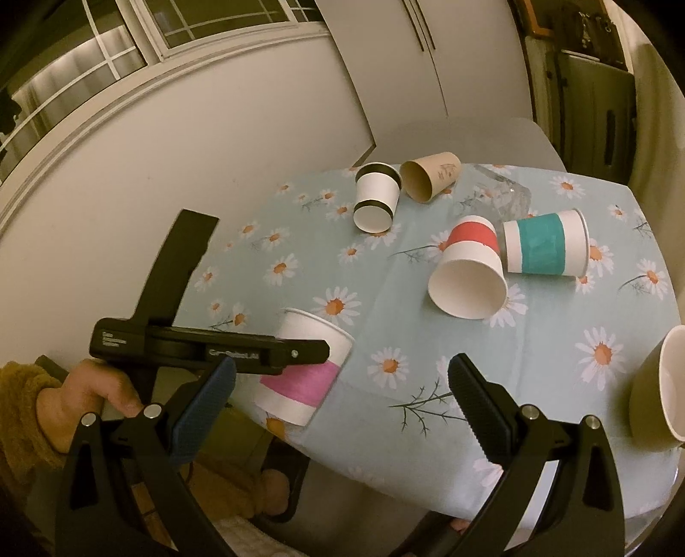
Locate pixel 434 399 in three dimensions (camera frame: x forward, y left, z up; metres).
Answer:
(0.200, -0.082, -0.097)

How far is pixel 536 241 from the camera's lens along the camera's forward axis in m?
0.20

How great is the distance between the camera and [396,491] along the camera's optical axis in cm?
16.0

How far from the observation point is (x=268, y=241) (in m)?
0.47

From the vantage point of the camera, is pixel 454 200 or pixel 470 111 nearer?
pixel 454 200

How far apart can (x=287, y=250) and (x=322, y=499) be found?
1.891 ft

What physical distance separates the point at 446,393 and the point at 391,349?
7.1cm

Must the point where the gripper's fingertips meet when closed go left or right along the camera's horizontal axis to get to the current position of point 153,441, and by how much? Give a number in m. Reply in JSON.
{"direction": "left", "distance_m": 0.053}

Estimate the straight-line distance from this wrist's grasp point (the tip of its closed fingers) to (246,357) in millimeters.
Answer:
56

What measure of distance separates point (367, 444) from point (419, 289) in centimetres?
16.9

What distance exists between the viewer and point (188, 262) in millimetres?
144

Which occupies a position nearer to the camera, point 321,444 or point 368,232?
point 321,444

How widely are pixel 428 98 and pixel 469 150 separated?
95.9 cm

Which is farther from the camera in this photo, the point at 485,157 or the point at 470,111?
the point at 470,111

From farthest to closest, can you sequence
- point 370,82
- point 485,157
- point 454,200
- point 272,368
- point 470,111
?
point 370,82
point 470,111
point 485,157
point 454,200
point 272,368

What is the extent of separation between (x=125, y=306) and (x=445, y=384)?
79.4 centimetres

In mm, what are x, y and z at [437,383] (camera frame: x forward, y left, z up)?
(207, -87, -86)

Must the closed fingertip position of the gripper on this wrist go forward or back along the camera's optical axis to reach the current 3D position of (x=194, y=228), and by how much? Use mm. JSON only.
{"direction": "forward", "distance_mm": 20}

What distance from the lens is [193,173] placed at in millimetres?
688

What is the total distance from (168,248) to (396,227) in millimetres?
298

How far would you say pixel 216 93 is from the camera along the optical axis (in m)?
0.66

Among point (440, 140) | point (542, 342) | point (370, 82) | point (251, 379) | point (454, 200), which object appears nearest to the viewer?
point (542, 342)

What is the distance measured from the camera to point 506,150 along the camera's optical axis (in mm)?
460

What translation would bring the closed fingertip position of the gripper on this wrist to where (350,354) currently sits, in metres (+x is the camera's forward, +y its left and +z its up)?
(0.132, -0.011, -0.033)

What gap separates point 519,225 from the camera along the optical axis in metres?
0.21

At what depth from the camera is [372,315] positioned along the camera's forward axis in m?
0.28

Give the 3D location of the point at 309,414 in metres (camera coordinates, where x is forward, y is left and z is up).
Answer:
(0.207, 0.025, -0.111)
